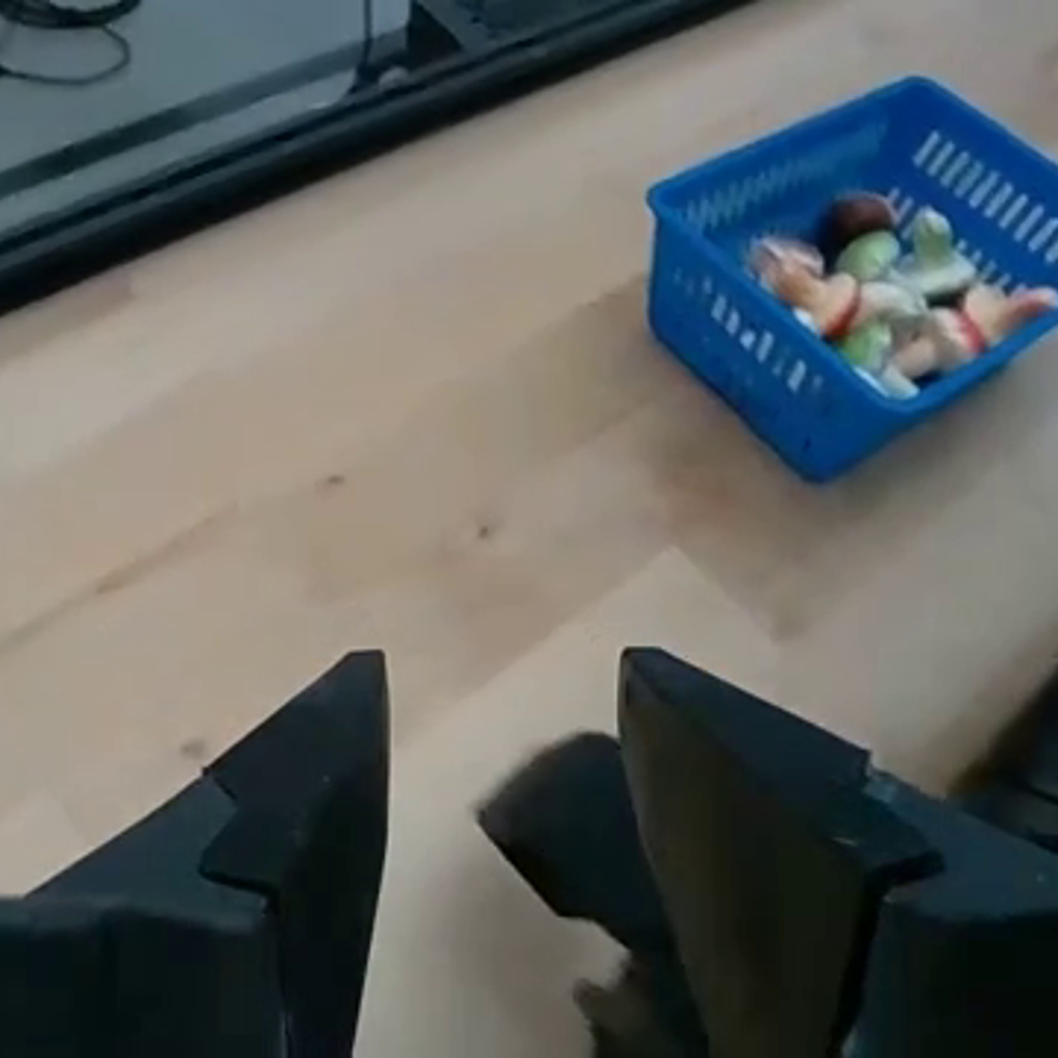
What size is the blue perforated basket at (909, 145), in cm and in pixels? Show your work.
True size ~ 15.4 cm
Edge pixels: (690, 370), (1028, 145)
Size in the image = sqrt((1028 - 690)**2 + (370 - 145)**2) = 406 px
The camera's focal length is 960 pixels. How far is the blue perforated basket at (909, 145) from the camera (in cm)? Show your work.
Depth = focal length * true size / size in the image = 960 * 15.4 / 406 = 36.4 cm
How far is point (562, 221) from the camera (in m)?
0.389
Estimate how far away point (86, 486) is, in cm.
30.0
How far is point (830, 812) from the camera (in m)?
0.067
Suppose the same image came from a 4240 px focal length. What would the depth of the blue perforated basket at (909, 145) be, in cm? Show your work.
Depth = focal length * true size / size in the image = 4240 * 15.4 / 406 = 160.8 cm
